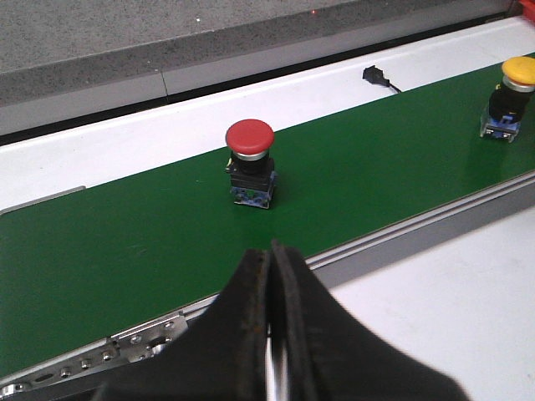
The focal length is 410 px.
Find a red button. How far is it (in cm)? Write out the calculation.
Position in the image: (249, 137)
Edges: (226, 137), (273, 137)
Span in pixels = 273 - 226 = 47 px
True span ≈ 3.6 cm
Depth = focal length × true span / span in pixels = 410 × 3.6 / 47 = 31.4 cm
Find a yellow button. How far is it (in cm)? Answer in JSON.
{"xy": [519, 68], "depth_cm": 35.6}
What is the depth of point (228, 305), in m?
0.085
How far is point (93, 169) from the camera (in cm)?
49.2
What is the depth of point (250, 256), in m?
0.112
